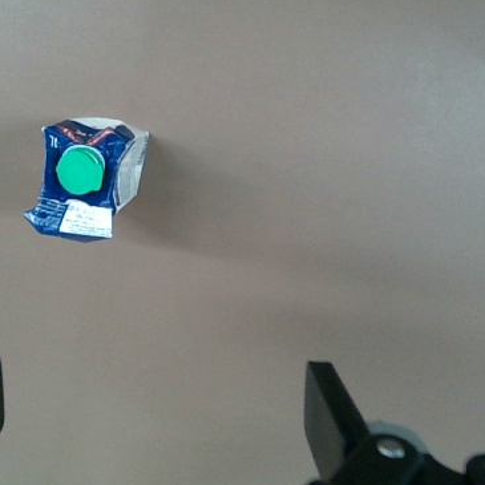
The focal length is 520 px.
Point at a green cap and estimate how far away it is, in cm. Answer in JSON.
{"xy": [81, 164], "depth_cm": 36.3}
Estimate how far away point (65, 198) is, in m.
0.38
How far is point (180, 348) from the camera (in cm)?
59.1
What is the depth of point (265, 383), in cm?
60.0
